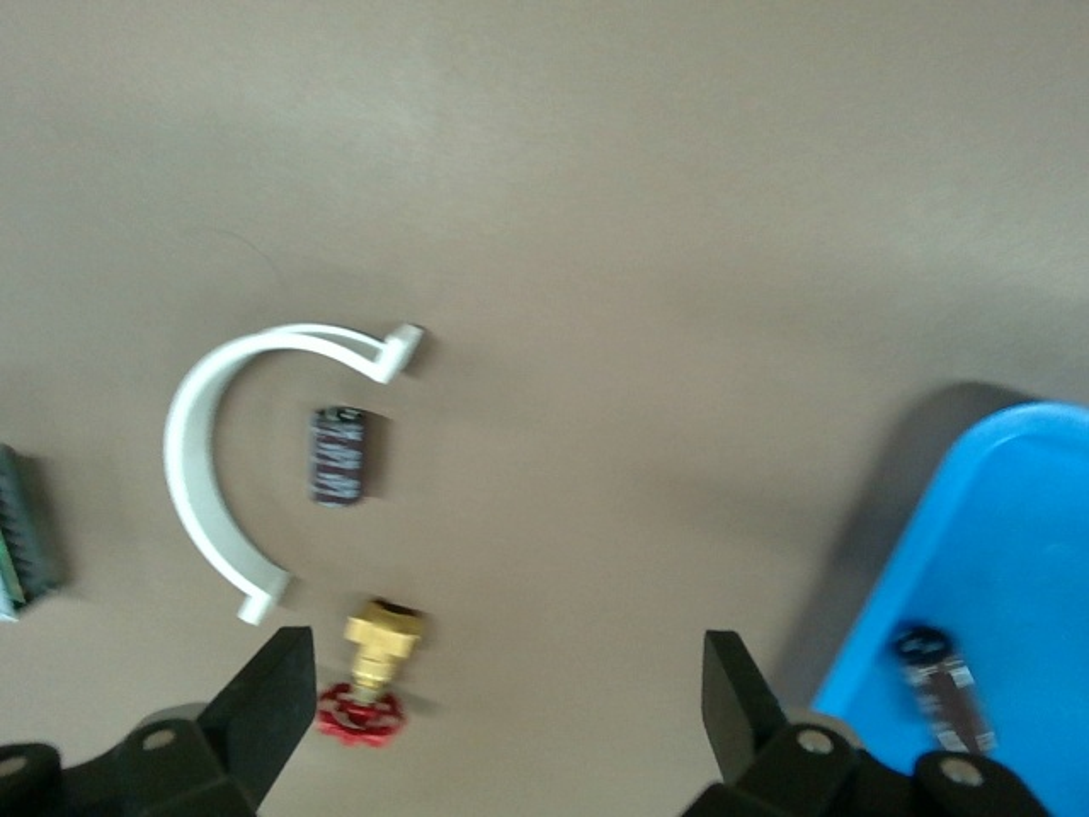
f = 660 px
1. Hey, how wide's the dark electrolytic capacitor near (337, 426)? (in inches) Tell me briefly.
The dark electrolytic capacitor near (337, 426): about 1.0 in.
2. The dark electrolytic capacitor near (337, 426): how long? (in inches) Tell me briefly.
Roughly 2.0 in at its longest.
